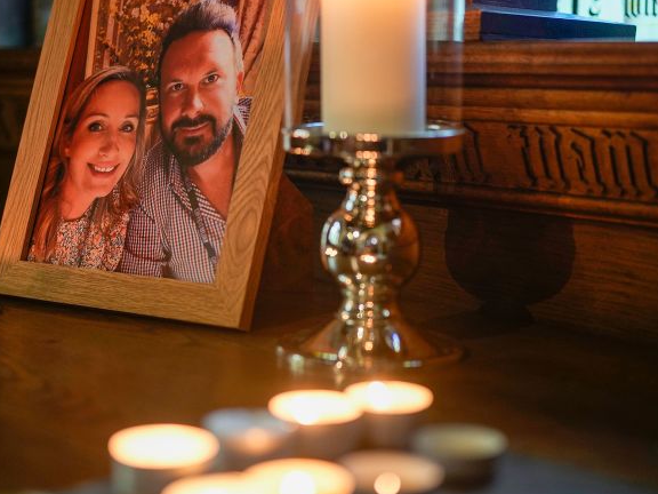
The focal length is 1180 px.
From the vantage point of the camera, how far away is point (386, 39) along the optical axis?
1.02 meters

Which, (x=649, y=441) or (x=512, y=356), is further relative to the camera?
(x=512, y=356)

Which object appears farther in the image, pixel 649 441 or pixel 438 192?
pixel 438 192

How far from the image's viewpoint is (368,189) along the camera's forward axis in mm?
1056

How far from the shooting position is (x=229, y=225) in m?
1.20

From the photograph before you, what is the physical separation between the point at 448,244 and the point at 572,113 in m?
0.26

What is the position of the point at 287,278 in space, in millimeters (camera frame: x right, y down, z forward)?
(-49, 37, 1386)

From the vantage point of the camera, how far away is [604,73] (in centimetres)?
111

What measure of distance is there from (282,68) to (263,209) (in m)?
0.15

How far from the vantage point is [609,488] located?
2.46 ft

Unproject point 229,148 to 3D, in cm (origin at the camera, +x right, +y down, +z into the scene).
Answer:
(-11, -10, 123)

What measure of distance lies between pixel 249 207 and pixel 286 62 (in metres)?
0.15

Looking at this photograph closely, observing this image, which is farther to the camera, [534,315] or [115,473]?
[534,315]

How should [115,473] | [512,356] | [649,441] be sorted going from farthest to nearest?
[512,356] > [649,441] > [115,473]

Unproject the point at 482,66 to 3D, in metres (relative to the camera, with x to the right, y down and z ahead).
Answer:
(0.16, -0.19, 1.22)

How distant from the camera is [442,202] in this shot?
136cm

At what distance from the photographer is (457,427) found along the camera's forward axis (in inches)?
32.5

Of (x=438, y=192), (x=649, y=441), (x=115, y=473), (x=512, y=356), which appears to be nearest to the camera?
(x=115, y=473)

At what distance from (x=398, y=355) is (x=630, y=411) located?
0.22 metres

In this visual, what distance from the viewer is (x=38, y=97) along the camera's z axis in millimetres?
1373

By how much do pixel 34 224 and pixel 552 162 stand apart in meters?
0.58

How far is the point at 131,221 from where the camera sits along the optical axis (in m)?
1.27

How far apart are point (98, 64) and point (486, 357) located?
1.88 ft
